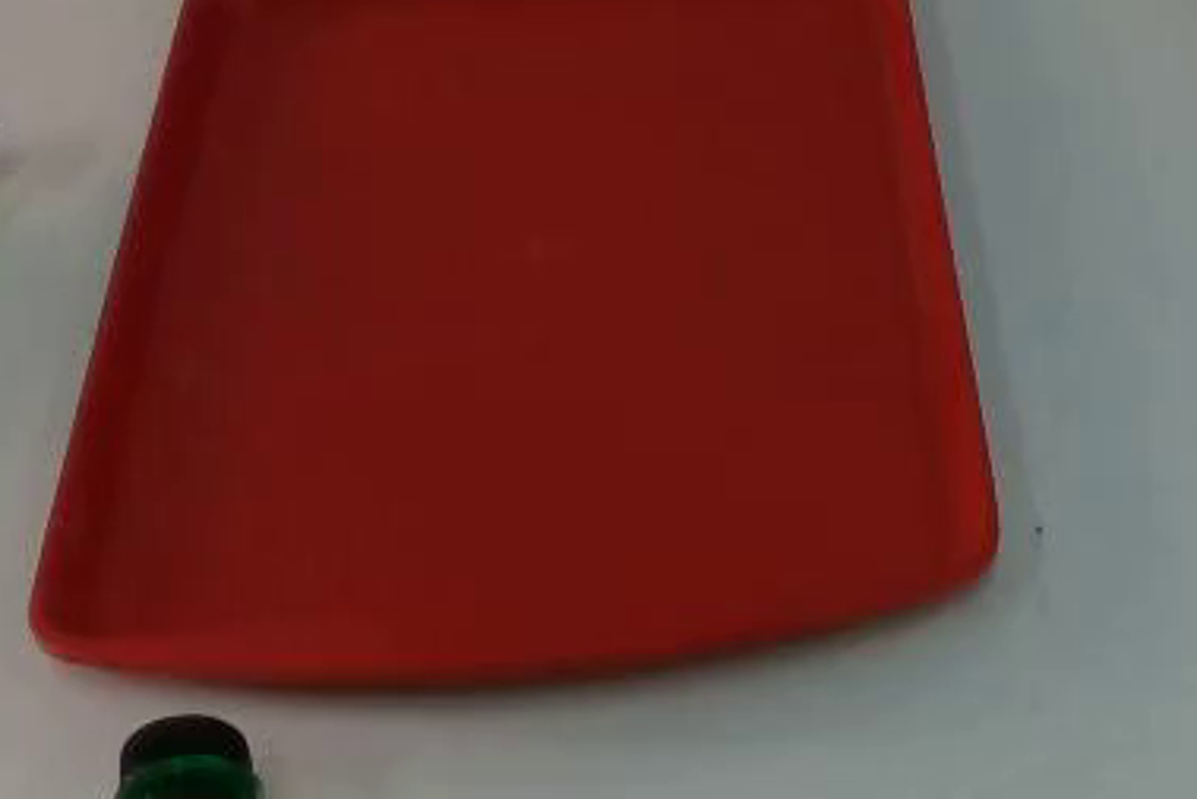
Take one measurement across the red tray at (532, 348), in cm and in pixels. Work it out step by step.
Physical size ≈ 25.9 cm
Edges: (103, 323), (943, 218)
Apparent size = √((943 - 103)² + (323 - 218)²) = 847 px
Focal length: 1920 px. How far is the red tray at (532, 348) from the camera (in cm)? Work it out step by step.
Depth = focal length × physical size / apparent size = 1920 × 25.9 / 847 = 58.7 cm
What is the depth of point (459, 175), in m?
0.65
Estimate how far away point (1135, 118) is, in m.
0.66
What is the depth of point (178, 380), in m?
0.58
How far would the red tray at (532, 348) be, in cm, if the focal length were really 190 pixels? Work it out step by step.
Depth = focal length × physical size / apparent size = 190 × 25.9 / 847 = 5.8 cm
